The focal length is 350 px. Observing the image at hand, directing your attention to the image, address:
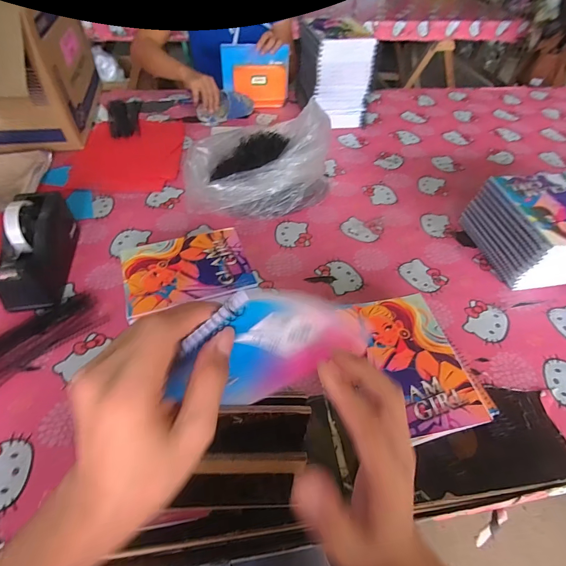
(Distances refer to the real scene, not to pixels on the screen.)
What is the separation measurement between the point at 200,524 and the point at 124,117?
1043mm

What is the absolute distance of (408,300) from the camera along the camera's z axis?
54.3 centimetres

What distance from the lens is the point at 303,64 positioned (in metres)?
1.053

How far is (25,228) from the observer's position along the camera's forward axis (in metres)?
0.563

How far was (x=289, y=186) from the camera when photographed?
2.298 ft

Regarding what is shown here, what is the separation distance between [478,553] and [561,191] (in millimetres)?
1183

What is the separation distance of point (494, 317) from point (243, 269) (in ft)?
1.442

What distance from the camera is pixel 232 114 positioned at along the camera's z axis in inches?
41.23

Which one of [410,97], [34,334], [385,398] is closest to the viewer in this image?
[385,398]

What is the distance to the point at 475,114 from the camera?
115.5cm

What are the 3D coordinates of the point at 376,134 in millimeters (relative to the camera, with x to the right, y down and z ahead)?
(278, -444, 1036)

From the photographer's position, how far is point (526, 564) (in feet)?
3.761

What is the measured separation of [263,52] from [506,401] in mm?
1109

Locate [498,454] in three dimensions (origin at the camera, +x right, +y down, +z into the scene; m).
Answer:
(0.281, 0.224, 0.454)

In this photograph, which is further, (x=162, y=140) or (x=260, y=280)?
(x=162, y=140)

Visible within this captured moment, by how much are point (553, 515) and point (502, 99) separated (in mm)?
1490

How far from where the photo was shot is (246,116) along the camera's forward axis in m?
1.072

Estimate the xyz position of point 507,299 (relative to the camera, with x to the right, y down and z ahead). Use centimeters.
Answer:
(40.6, 2.9, 63.0)

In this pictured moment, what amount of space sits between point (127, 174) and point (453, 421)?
0.832 m

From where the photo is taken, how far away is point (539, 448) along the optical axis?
46.4 centimetres

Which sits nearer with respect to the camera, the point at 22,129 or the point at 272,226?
the point at 272,226

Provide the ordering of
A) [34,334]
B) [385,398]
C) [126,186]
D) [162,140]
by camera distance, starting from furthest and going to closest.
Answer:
[162,140]
[126,186]
[34,334]
[385,398]

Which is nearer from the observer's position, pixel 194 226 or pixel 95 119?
pixel 194 226
